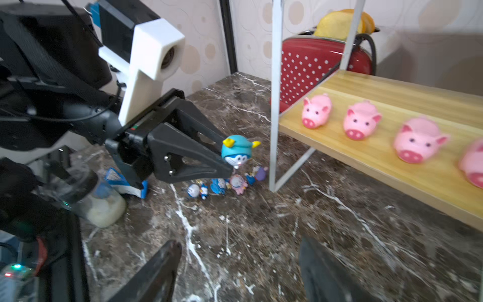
<question>Rotating the image by a half turn, which half holds the pig near (363, 118), right or left?</question>
<answer>left</answer>
<question>To crop away whatever lies beyond the blue figurine near (237, 147), on the side opposite the pig near (363, 118), which edge of the image would you trim, left or right?</question>
<answer>left</answer>
<question>Would a line sliding down from the top of the photo reach the red polka-dot toaster near (311, 53) before the blue figurine near (237, 147)?</question>
<answer>yes</answer>
<question>To get the blue figurine near (237, 147) sliding toward the red polka-dot toaster near (311, 53), which side of it do I hit, right or left, camera view?</question>
<answer>left</answer>
